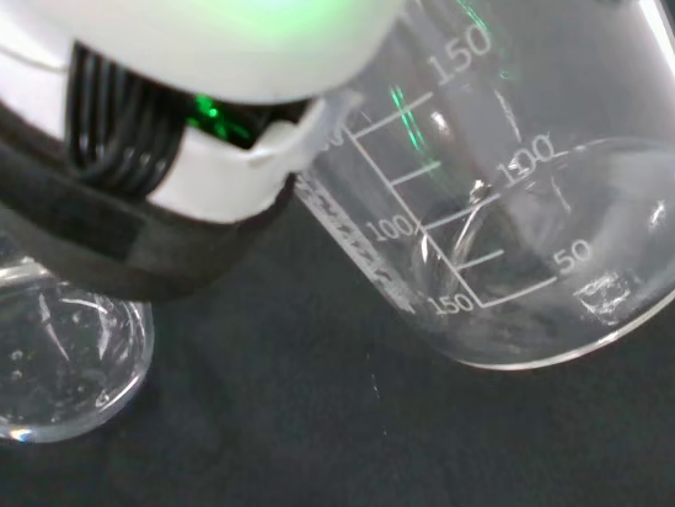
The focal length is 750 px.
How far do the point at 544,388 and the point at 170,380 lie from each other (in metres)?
0.132

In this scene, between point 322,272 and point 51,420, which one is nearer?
point 51,420

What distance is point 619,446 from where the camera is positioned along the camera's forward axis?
10.32 inches

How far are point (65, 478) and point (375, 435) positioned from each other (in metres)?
0.097

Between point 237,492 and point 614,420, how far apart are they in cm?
13.5

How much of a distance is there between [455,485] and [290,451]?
2.18 inches

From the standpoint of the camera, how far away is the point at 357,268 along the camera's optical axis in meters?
0.287

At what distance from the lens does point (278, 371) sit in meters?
0.258

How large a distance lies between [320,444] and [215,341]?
51 mm

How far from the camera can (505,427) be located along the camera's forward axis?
0.259 metres

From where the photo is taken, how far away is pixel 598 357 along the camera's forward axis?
11.07 inches

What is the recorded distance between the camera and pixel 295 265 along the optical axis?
0.284 meters

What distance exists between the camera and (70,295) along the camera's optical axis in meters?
0.258

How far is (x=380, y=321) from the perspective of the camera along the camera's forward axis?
27.6 centimetres

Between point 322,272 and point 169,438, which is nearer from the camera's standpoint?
point 169,438

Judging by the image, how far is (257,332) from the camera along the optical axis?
265 millimetres

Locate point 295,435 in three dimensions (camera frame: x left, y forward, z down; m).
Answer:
(0.014, 0.246, 0.060)

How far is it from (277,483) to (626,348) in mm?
143

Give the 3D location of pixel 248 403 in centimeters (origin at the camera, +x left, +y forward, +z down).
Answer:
(2.9, 25.0, 5.0)

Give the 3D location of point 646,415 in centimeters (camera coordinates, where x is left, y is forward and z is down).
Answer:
(-11.2, 27.1, 5.9)
